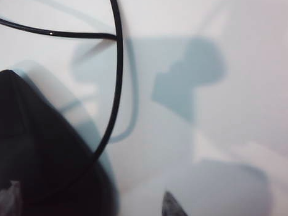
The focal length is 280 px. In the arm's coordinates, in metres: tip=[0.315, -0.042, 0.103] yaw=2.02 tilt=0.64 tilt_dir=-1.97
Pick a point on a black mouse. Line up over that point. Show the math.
Black mouse: at (23, 162)
Going straight down, the gripper lands at: (156, 141)
Offset right in the image ~ -0.060 m
Offset up in the image ~ -0.010 m
Image right, in the arm's axes = (cos(yaw), sin(yaw)) = (cos(2.02), sin(2.02)) = (-0.434, 0.901)
Image up, in the arm's axes = (-sin(yaw), cos(yaw)) = (-0.901, -0.434)
Move = offset right * image right + offset up * image up = -0.060 * (-0.434, 0.901) + (-0.010) * (-0.901, -0.434) = (0.035, -0.050) m
New position = tip + move = (0.315, -0.042) + (0.035, -0.050) = (0.350, -0.092) m
Length of the move = sqrt(0.035**2 + (-0.050)**2) = 0.061 m
Already lined up (within 0.02 m)? 0.061 >= 0.02, so no
